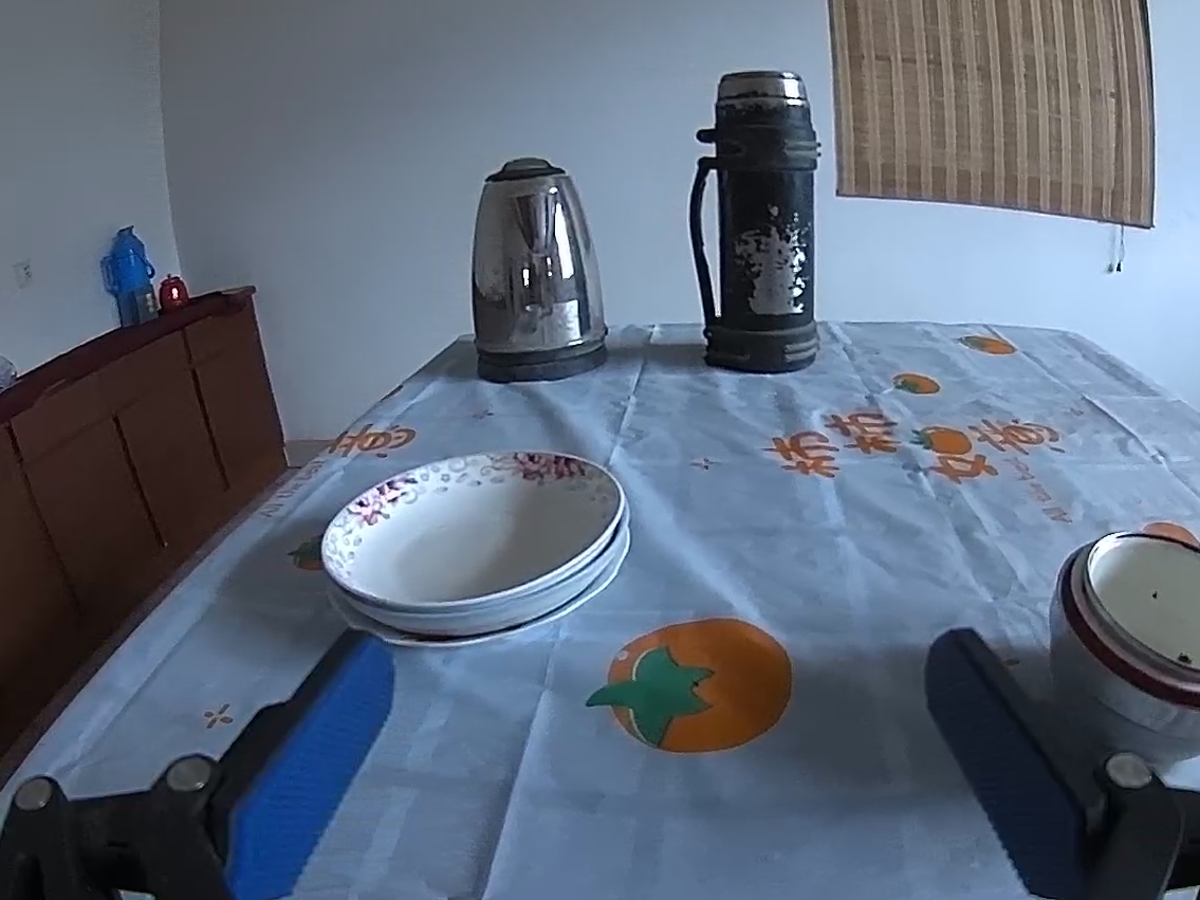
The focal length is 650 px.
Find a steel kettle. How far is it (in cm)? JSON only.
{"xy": [536, 269], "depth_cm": 69.2}
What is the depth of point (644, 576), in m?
0.378
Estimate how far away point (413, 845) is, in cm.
21.2
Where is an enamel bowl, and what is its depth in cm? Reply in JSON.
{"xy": [1177, 641], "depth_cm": 24.2}
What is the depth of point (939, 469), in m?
0.481
